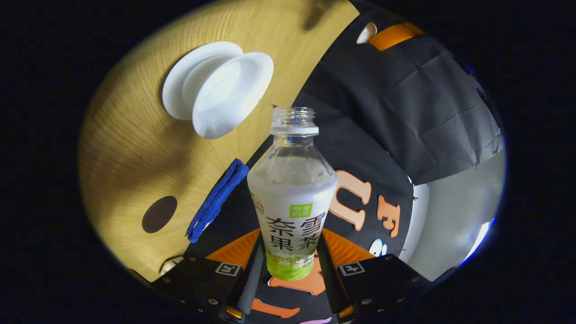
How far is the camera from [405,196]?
0.788 meters

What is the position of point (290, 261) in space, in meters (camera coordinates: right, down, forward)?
(0.001, 0.089, 0.094)

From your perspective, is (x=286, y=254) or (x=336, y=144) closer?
(x=286, y=254)

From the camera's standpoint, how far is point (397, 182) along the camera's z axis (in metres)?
0.785

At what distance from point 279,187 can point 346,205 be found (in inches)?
23.62

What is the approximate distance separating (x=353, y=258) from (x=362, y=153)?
75.6 centimetres

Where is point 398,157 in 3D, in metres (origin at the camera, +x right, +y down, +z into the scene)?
(0.769, -0.067, 0.792)

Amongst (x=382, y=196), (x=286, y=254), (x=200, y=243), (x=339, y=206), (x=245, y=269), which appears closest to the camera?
(x=245, y=269)

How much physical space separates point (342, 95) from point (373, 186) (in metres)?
0.595

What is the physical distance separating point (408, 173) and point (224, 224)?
50.67 inches

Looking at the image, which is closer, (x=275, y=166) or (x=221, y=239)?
(x=275, y=166)

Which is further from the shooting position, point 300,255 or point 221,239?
point 221,239

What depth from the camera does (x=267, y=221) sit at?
78 mm

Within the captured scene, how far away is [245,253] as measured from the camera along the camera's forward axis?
0.081 meters

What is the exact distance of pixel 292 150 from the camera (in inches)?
3.04

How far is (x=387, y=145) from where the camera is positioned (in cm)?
77.3

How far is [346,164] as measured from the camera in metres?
0.652

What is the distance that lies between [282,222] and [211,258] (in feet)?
0.201

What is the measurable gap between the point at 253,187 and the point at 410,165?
1197 millimetres

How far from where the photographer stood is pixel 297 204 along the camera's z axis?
0.066 m

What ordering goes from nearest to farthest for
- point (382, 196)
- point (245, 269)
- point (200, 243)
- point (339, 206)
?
point (245, 269) < point (200, 243) < point (339, 206) < point (382, 196)

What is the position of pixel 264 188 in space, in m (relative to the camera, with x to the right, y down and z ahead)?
(-0.012, 0.012, 0.067)

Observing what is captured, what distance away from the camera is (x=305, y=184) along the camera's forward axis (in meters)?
0.066
